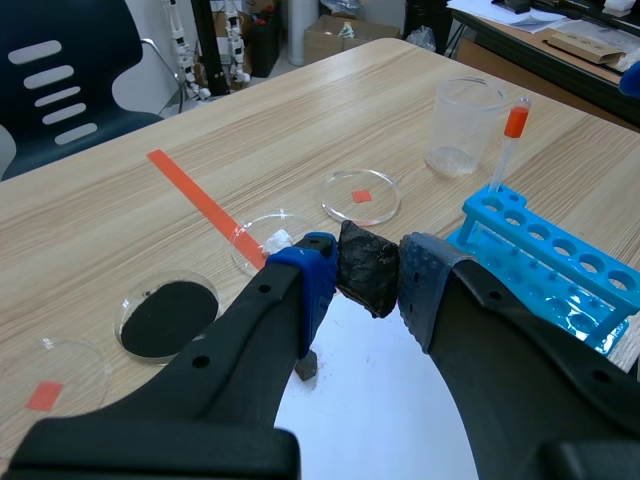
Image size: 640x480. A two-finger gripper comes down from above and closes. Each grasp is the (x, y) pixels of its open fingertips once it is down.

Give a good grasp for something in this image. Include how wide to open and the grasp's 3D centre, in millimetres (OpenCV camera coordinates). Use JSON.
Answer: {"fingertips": [[427, 104], [504, 121]], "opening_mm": 90, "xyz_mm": [167, -159, 462]}

